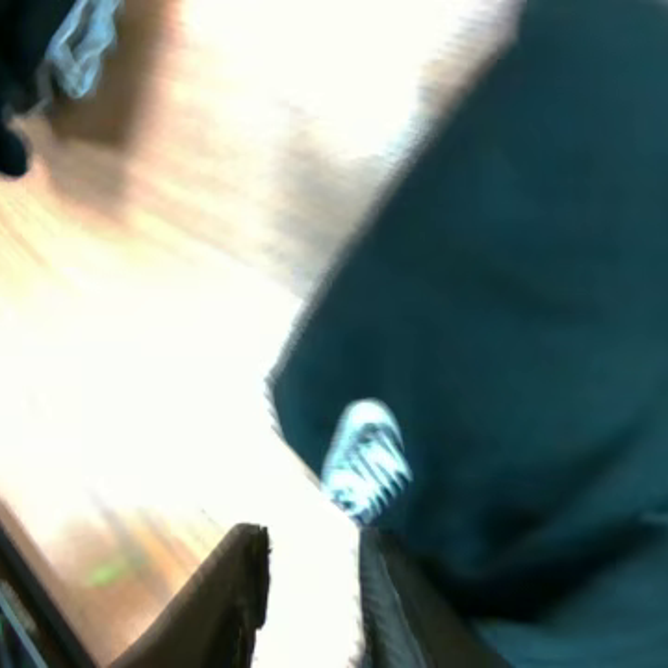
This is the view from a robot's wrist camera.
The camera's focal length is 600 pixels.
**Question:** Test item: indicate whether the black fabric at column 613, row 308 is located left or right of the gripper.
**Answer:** right

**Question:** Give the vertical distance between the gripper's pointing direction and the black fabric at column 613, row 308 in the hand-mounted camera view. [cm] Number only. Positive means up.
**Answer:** 1.2

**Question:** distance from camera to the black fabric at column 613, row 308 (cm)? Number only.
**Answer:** 15.4

